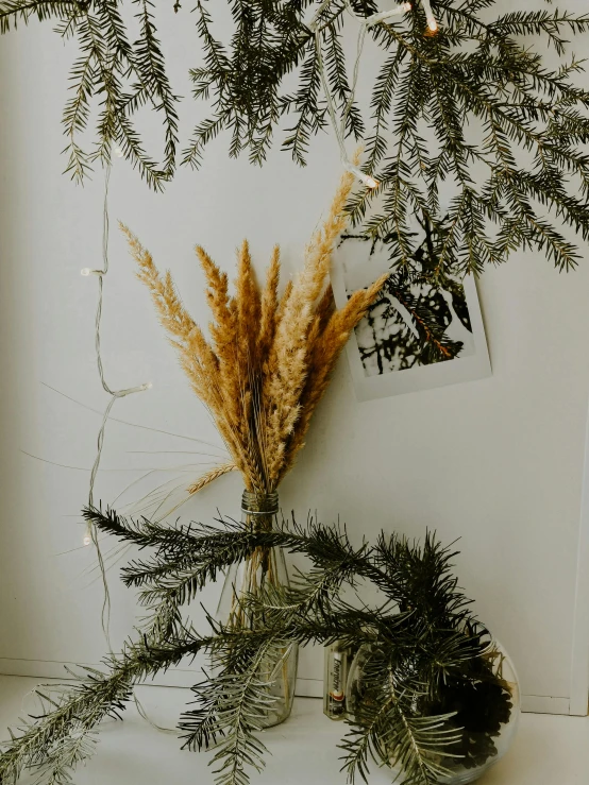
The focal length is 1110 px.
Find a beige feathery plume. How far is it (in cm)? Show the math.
Location: (262, 348)
Edges: (246, 485), (345, 176)
Apparent size = sqrt((345 - 246)^2 + (485 - 176)^2) = 324 px
Actual size: about 25.7 cm
Distance from the camera = focal length * actual size / apparent size = 1110 * 25.7 / 324 = 88.0 cm
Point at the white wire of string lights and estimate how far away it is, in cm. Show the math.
Location: (110, 406)
Edges: (105, 635), (110, 164)
Apparent size = sqrt((110 - 105)^2 + (635 - 164)^2) = 471 px
Actual size: about 39.6 cm
Distance from the camera = focal length * actual size / apparent size = 1110 * 39.6 / 471 = 93.3 cm
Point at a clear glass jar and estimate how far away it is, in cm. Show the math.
Location: (254, 582)
Edges: (248, 491), (275, 724)
Apparent size = sqrt((275 - 248)^2 + (724 - 491)^2) = 235 px
Actual size: about 18.8 cm
Distance from the camera = focal length * actual size / apparent size = 1110 * 18.8 / 235 = 88.8 cm
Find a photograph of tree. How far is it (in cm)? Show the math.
Location: (410, 313)
Edges: (364, 235), (449, 381)
Apparent size = sqrt((449 - 364)^2 + (381 - 235)^2) = 169 px
Actual size: about 13.8 cm
Distance from the camera = focal length * actual size / apparent size = 1110 * 13.8 / 169 = 90.6 cm
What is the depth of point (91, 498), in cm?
95.3
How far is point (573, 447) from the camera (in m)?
0.907
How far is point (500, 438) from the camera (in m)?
0.913
